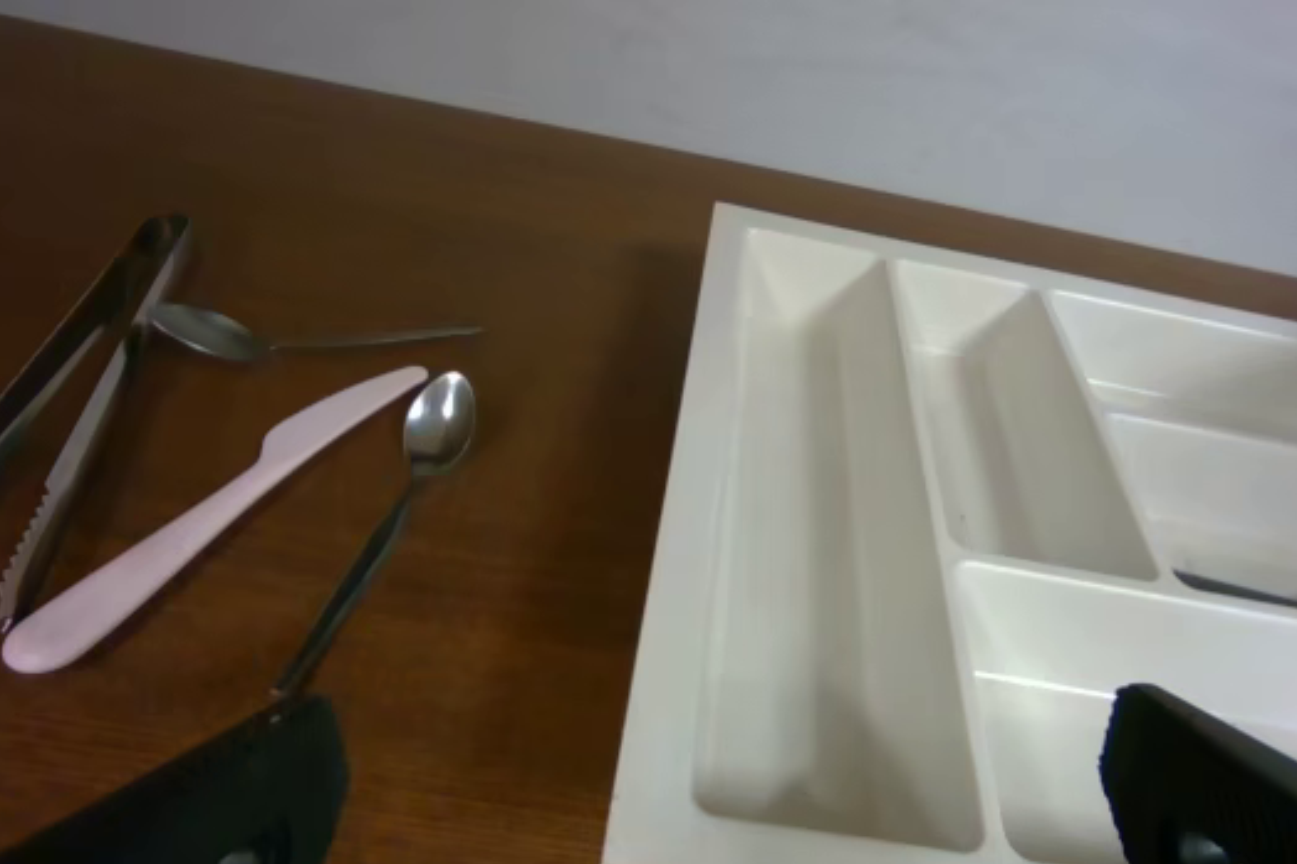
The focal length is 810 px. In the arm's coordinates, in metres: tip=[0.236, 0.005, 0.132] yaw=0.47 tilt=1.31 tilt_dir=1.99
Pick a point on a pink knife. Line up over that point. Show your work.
Pink knife: at (209, 516)
Spot straight below the gripper: below the picture
Gap right in the picture ~ -0.152 m
Gap up in the picture ~ 0.136 m
Picture right, in the arm's axes = (cos(yaw), sin(yaw)) = (cos(0.47), sin(0.47)) = (0.892, 0.453)
Picture up, in the arm's axes = (-sin(yaw), cos(yaw)) = (-0.453, 0.892)
Move = gap right * picture right + gap up * picture up = -0.152 * (0.892, 0.453) + 0.136 * (-0.453, 0.892) = (-0.197, 0.052) m
New position = tip + move = (0.236, 0.005) + (-0.197, 0.052) = (0.039, 0.057) m
Distance to move = sqrt((-0.197)**2 + 0.052**2) = 0.204 m
Already lined up (within 0.02 m)? 0.204 >= 0.02, so no
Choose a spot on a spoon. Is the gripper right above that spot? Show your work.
Spoon: at (394, 518)
Spot straight below the gripper: below the picture
Gap right in the picture ~ -0.096 m
Gap up in the picture ~ 0.150 m
Picture right, in the arm's axes = (cos(yaw), sin(yaw)) = (cos(0.47), sin(0.47)) = (0.892, 0.453)
Picture up, in the arm's axes = (-sin(yaw), cos(yaw)) = (-0.453, 0.892)
Move = gap right * picture right + gap up * picture up = -0.096 * (0.892, 0.453) + 0.150 * (-0.453, 0.892) = (-0.154, 0.090) m
New position = tip + move = (0.236, 0.005) + (-0.154, 0.090) = (0.082, 0.095) m
Distance to move = sqrt((-0.154)**2 + 0.090**2) = 0.178 m
Lined up (within 0.02 m)? 0.178 >= 0.02, so no
